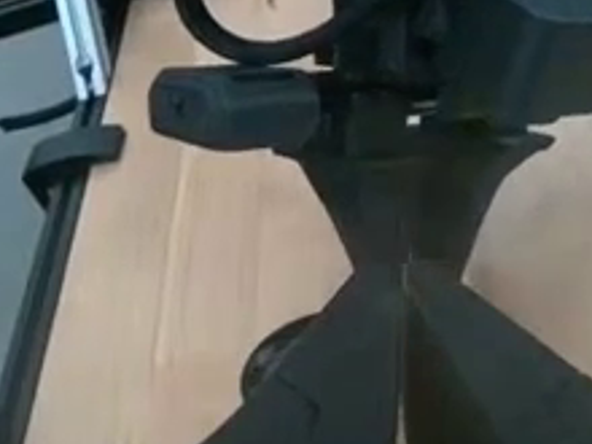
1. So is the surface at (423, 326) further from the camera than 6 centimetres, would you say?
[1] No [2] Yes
[2]
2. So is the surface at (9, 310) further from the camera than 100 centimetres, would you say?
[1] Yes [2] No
[2]
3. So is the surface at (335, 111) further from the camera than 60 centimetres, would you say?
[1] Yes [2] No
[2]
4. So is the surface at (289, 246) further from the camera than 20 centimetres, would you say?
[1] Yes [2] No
[1]
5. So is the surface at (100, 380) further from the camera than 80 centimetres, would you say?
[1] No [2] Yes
[1]
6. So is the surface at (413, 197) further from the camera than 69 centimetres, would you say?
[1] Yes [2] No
[2]
